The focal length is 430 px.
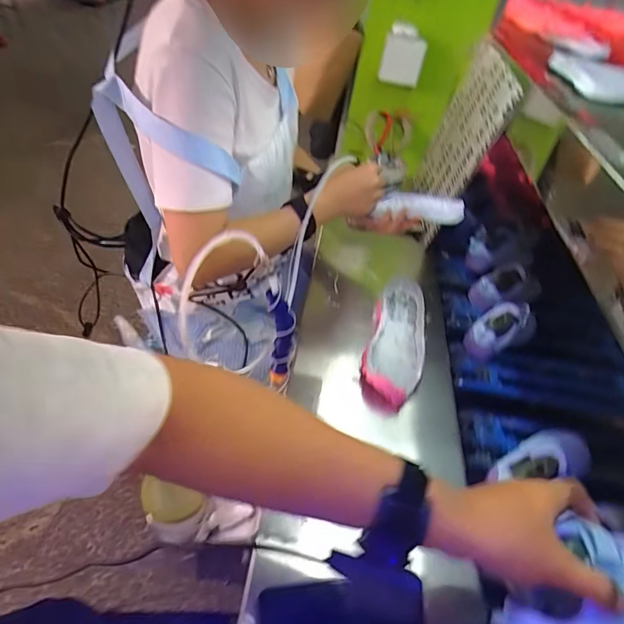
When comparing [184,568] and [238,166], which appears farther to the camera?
[184,568]

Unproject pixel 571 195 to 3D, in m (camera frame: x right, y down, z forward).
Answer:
(0.717, -0.321, 1.182)

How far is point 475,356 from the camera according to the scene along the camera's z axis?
73.7 cm

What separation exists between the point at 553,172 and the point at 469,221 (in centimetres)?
33.4

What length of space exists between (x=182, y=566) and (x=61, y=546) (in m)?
0.32

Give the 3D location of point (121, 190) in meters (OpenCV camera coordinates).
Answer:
(-0.347, -0.221, 0.780)

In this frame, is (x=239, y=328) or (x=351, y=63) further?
(x=351, y=63)

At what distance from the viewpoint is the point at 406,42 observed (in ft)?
3.12

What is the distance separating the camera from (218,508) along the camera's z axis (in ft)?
1.64

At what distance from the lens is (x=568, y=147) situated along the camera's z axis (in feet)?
3.65

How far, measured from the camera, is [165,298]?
794 millimetres

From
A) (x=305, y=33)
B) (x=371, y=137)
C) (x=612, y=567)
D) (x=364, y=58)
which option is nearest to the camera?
(x=612, y=567)

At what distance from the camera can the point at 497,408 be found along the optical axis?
0.69 meters

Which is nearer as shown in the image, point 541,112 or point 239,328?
point 239,328

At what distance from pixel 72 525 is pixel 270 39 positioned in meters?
1.26

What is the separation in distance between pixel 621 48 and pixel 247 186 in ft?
5.16

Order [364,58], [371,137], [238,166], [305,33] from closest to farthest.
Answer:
[238,166] < [305,33] < [364,58] < [371,137]

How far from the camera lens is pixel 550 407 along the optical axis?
27.72 inches

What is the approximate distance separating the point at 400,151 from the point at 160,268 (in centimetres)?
70.0

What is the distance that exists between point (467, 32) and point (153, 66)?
0.77 metres

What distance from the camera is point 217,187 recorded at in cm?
53.4

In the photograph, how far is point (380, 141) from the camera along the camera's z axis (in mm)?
1118

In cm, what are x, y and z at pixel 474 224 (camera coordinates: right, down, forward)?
(41.2, -22.3, 108.9)
